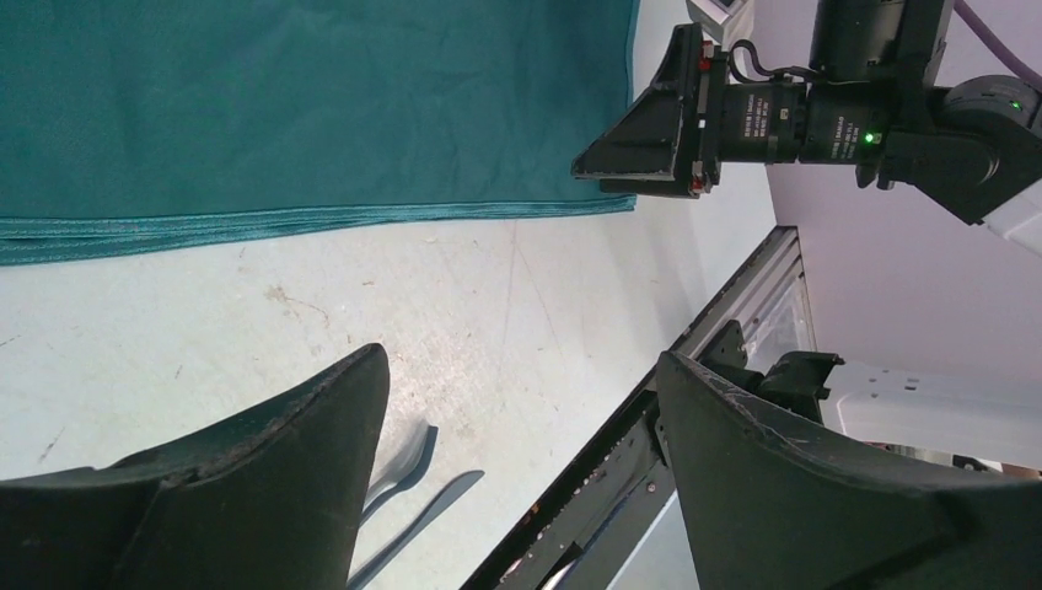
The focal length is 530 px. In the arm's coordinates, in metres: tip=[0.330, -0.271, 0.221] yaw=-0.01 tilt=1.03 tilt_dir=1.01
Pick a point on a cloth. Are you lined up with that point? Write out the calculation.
Cloth: pixel (236, 119)
Where the gripper would land, going straight down: (284, 313)
Offset right in the image: about -0.023 m
Offset up in the image: about 0.108 m
Image right, in the arm's axes = (cos(yaw), sin(yaw)) = (cos(-0.01), sin(-0.01)) = (1.000, -0.010)
Image up, in the arm's axes = (-sin(yaw), cos(yaw)) = (0.010, 1.000)
Move = offset right * image right + offset up * image up = -0.023 * (1.000, -0.010) + 0.108 * (0.010, 1.000) = (-0.022, 0.108) m
Target = tip + move = (0.330, -0.271) + (-0.022, 0.108) = (0.308, -0.163) m
Length of the move = sqrt((-0.022)^2 + 0.108^2) = 0.110 m
Lined up (within 0.02 m)? 0.110 >= 0.02, so no
